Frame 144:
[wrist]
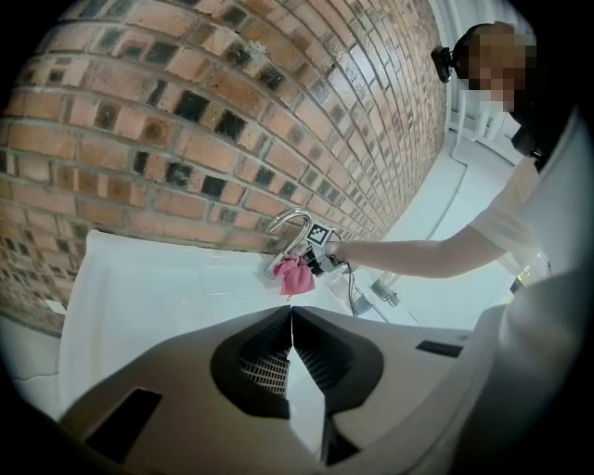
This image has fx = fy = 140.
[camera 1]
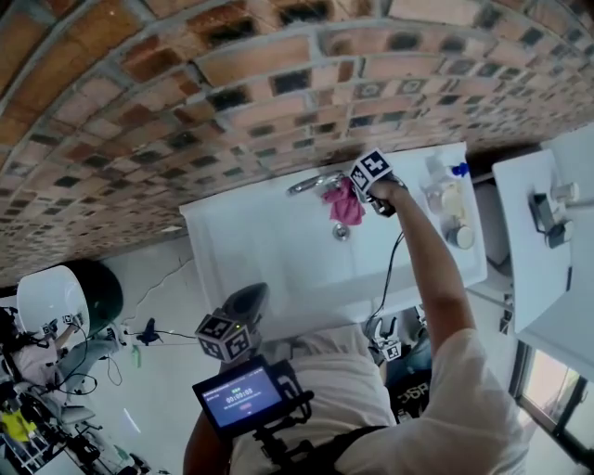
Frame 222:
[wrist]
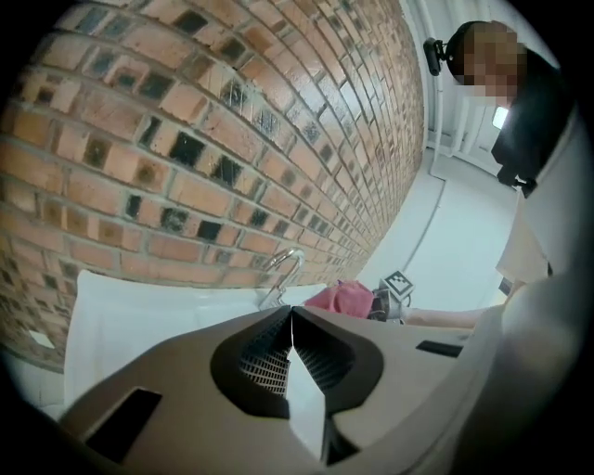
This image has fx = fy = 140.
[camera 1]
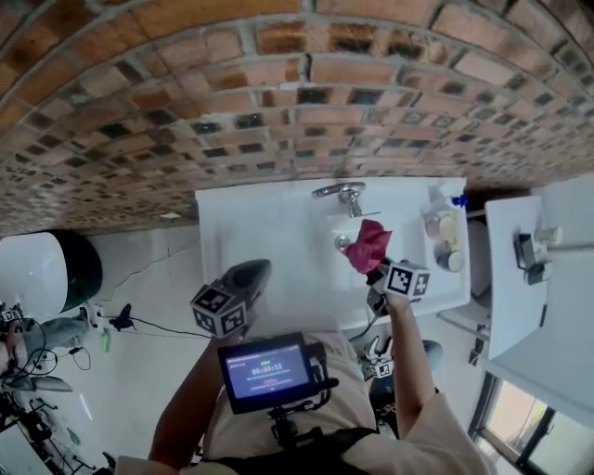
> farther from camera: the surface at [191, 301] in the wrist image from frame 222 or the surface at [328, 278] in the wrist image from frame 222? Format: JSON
{"answer": "surface at [328, 278] in the wrist image from frame 222"}
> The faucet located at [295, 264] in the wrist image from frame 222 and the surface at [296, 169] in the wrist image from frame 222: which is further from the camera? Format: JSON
{"answer": "faucet located at [295, 264] in the wrist image from frame 222"}
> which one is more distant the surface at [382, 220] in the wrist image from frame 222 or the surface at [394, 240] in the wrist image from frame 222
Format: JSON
{"answer": "surface at [394, 240] in the wrist image from frame 222"}
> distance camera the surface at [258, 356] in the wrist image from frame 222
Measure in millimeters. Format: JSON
{"answer_mm": 63}
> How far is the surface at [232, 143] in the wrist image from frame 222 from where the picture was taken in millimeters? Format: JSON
{"answer_mm": 210}
